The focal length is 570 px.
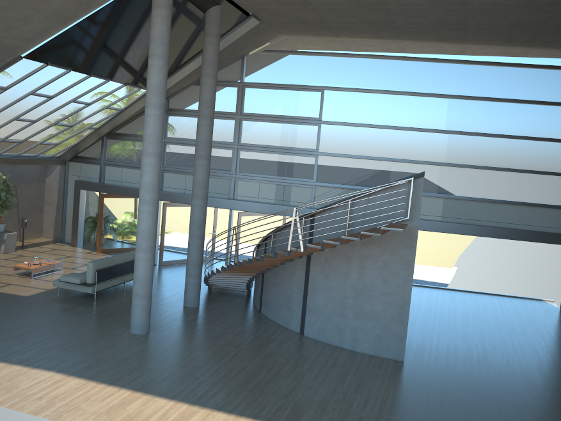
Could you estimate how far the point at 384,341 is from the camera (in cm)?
1099

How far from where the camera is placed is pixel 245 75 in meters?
16.7

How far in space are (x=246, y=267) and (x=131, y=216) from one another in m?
8.37

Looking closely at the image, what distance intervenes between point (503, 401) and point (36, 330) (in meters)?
8.46

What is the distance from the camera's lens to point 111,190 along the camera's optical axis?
18.4m

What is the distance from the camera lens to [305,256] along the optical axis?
11.9m

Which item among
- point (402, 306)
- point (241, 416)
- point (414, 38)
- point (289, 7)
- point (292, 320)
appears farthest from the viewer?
point (414, 38)

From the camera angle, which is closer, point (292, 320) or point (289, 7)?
point (292, 320)

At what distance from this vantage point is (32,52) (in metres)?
11.4

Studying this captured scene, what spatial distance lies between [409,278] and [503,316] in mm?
5766

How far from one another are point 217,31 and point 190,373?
7.51m

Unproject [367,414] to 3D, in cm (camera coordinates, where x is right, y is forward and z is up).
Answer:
(129, 846, -302)

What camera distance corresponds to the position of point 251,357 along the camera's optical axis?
10.4m

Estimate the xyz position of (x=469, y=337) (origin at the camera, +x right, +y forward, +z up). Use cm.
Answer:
(425, 1291, -286)

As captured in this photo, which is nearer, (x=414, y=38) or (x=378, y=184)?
(x=414, y=38)

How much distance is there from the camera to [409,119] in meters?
15.8

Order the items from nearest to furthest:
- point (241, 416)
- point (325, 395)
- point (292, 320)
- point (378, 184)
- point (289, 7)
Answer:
point (241, 416) < point (325, 395) < point (292, 320) < point (289, 7) < point (378, 184)

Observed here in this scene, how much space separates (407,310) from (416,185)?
238cm

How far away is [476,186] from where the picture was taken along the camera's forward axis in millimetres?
15782

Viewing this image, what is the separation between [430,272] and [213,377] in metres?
12.7

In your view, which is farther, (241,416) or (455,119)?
(455,119)

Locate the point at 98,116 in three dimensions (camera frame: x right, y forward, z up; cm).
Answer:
(-537, 1659, 278)

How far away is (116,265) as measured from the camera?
13.6 metres
